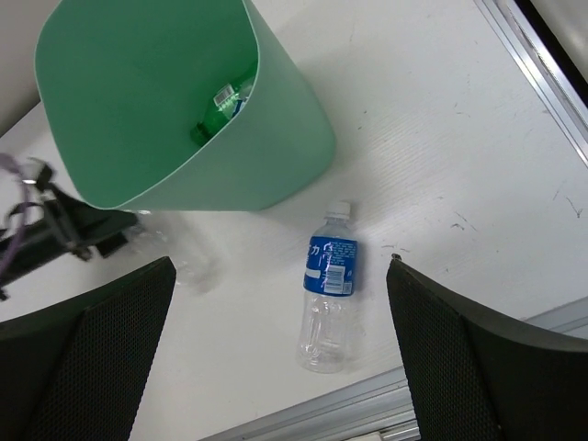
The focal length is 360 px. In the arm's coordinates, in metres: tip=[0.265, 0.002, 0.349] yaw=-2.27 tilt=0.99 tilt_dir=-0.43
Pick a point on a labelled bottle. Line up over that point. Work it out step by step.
Labelled bottle: at (329, 277)
Spot straight below the gripper: (387, 251)
Gap right in the image: about -0.060 m
Gap up in the image: about -0.031 m
Image right, in the arm's axes = (cos(yaw), sin(yaw)) = (cos(-2.27), sin(-2.27)) = (-0.644, -0.765)
Image up, in the arm's axes = (-sin(yaw), cos(yaw)) = (0.765, -0.644)
Move = gap right * image right + gap up * image up = -0.060 * (-0.644, -0.765) + (-0.031) * (0.765, -0.644) = (0.015, 0.066) m
Target = tip + move = (0.265, 0.002) + (0.015, 0.066) = (0.280, 0.068) m
Length of the move = sqrt(0.015^2 + 0.066^2) = 0.068 m
Already lined up (within 0.02 m)? 0.068 >= 0.02, so no
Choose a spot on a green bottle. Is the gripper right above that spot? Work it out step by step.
Green bottle: at (230, 100)
Spot straight below the gripper: (387, 251)
Gap right in the image: about -0.195 m
Gap up in the image: about 0.201 m
Image right, in the arm's axes = (cos(yaw), sin(yaw)) = (cos(-2.27), sin(-2.27)) = (-0.644, -0.765)
Image up, in the arm's axes = (-sin(yaw), cos(yaw)) = (0.765, -0.644)
Move = gap right * image right + gap up * image up = -0.195 * (-0.644, -0.765) + 0.201 * (0.765, -0.644) = (0.279, 0.020) m
Target = tip + move = (0.265, 0.002) + (0.279, 0.020) = (0.544, 0.022) m
Length of the move = sqrt(0.279^2 + 0.020^2) = 0.280 m
Lined up (within 0.02 m)? 0.280 >= 0.02, so no
